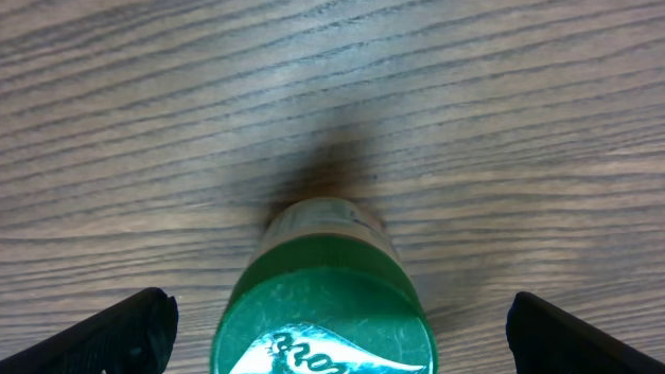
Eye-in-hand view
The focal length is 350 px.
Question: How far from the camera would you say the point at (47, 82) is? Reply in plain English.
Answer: The z-distance from the camera to the point at (47, 82) is 16.1 cm.

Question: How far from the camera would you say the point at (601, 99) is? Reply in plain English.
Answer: The z-distance from the camera to the point at (601, 99) is 16.6 cm.

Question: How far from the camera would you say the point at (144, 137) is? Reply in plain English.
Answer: The z-distance from the camera to the point at (144, 137) is 16.6 cm.

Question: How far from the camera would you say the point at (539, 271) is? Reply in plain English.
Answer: The z-distance from the camera to the point at (539, 271) is 18.3 cm.

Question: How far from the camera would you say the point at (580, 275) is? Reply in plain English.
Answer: The z-distance from the camera to the point at (580, 275) is 18.3 cm.

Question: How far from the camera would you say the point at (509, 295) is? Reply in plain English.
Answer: The z-distance from the camera to the point at (509, 295) is 18.5 cm.

